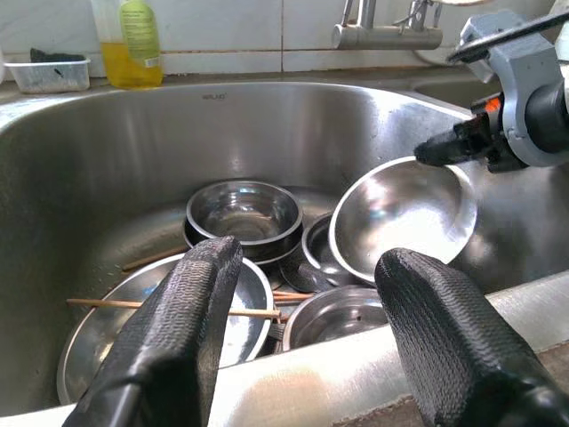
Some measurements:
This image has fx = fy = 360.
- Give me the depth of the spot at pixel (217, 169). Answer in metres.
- roughly 0.555 m
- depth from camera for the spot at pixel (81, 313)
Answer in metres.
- roughly 0.363 m
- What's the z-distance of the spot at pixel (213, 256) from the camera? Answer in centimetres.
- roughly 8.4 cm
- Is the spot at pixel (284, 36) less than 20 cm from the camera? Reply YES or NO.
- NO
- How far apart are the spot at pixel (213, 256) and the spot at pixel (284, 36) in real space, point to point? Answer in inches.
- roughly 21.8 in
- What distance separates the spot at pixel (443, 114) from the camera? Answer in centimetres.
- roughly 41.3 cm
